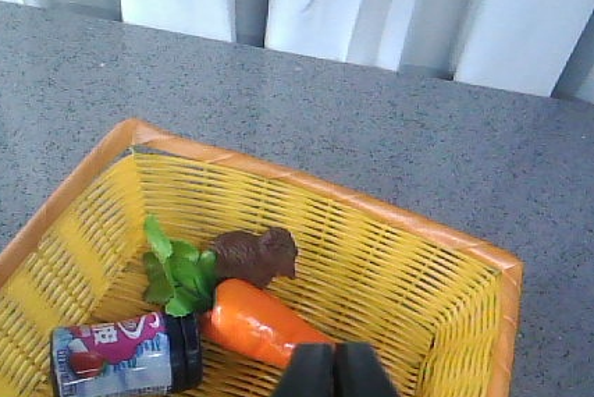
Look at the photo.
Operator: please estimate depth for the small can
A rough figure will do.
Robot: It's roughly 38 centimeters from the lens.
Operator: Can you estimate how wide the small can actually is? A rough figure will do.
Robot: The small can: about 4 centimeters.
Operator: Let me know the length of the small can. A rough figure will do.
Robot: 8 centimeters end to end.
